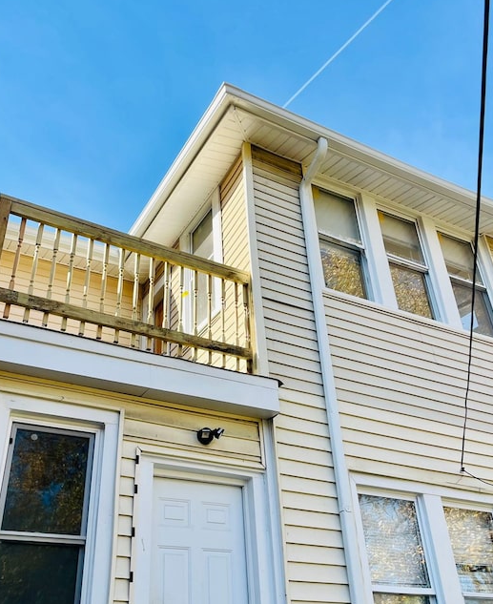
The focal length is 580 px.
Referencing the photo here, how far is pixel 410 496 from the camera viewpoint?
189 inches

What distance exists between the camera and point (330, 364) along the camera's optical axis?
16.3ft

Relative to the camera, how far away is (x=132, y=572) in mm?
3373

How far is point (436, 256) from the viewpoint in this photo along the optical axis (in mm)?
6604

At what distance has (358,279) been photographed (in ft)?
19.6

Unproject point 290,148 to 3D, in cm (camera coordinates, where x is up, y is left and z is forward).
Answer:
(157, -45, 602)

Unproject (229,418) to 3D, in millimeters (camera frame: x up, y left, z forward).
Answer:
(-863, 128, 4301)

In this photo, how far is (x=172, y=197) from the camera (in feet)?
20.8

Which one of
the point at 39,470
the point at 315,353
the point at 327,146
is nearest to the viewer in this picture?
the point at 39,470

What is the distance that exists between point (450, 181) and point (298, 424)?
3.55 meters

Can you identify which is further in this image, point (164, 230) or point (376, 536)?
point (164, 230)

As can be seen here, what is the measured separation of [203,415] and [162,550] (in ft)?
3.13

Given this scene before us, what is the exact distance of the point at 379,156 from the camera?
20.1 ft

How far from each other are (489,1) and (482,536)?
4148 millimetres

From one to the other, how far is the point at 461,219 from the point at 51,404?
5.27 metres

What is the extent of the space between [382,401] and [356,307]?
0.93 metres

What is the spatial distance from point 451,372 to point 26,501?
13.5ft

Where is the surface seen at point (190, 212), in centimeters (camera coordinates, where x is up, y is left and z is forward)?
(101, 63, 658)

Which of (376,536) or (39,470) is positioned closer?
(39,470)

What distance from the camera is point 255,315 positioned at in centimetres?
481

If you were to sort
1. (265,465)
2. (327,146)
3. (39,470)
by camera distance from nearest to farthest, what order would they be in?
1. (39,470)
2. (265,465)
3. (327,146)

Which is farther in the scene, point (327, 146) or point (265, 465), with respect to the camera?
point (327, 146)

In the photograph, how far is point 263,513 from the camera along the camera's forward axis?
4.02 metres
